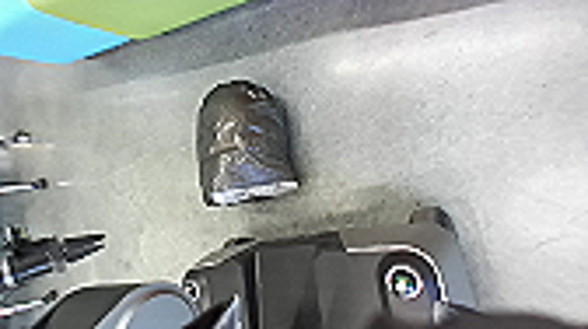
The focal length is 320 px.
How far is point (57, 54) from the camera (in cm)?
127.8
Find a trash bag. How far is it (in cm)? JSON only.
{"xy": [243, 134], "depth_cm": 79.2}
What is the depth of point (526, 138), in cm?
65.3
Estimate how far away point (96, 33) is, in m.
1.099
